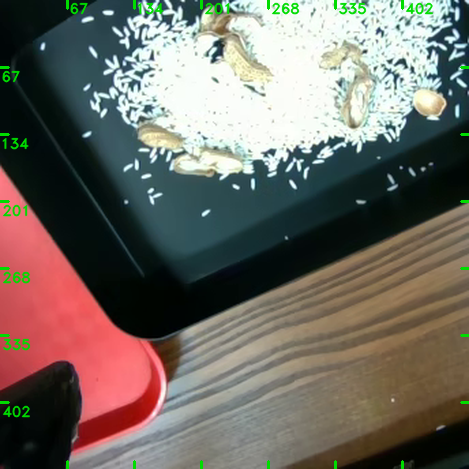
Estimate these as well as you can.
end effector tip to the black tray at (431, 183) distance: 0.19m
